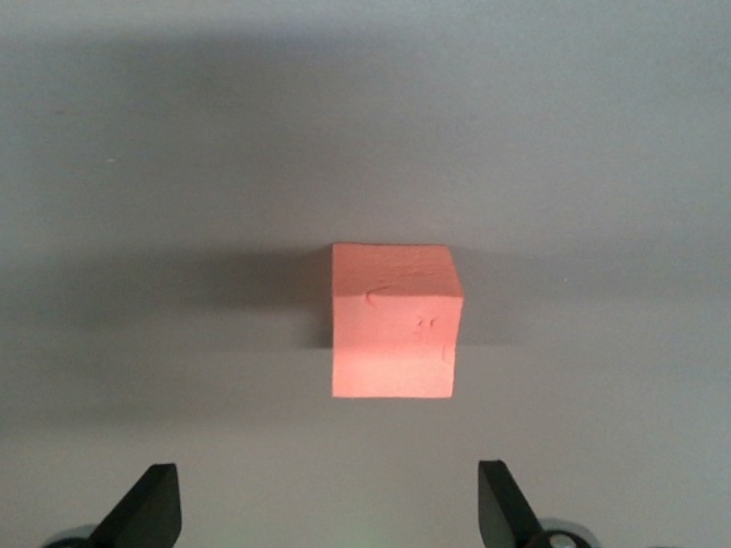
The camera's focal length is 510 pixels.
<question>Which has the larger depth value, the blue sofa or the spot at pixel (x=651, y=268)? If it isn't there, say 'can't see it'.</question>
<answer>can't see it</answer>
<question>Where in the image do you see the orange block, and how far from the camera (in centimeters)? If it isn't there, say 'can't see it'.</question>
<answer>(x=393, y=321), 24.2 cm</answer>
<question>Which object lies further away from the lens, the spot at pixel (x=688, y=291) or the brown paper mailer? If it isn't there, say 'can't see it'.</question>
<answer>can't see it</answer>
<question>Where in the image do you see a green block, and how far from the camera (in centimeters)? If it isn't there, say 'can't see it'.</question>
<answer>can't see it</answer>
